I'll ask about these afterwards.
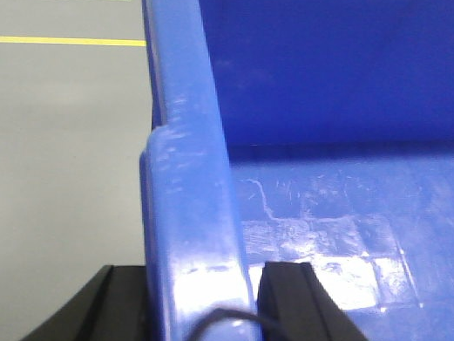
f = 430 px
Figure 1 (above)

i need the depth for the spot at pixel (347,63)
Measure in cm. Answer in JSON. {"result_cm": 27.3}
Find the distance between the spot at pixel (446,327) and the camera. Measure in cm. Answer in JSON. {"result_cm": 29.9}
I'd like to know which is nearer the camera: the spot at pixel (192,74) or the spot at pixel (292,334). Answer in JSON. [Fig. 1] {"result": "spot at pixel (292,334)"}
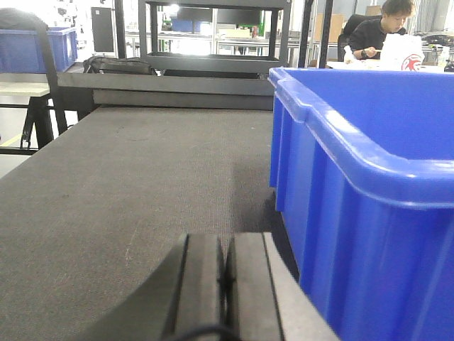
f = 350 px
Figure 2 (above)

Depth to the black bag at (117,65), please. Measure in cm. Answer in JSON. {"result_cm": 122.9}
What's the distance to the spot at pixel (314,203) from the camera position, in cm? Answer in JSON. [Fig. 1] {"result_cm": 31.0}
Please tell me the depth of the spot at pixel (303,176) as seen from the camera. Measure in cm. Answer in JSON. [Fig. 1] {"result_cm": 32.9}
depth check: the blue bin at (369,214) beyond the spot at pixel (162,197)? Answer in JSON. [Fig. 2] {"result": false}
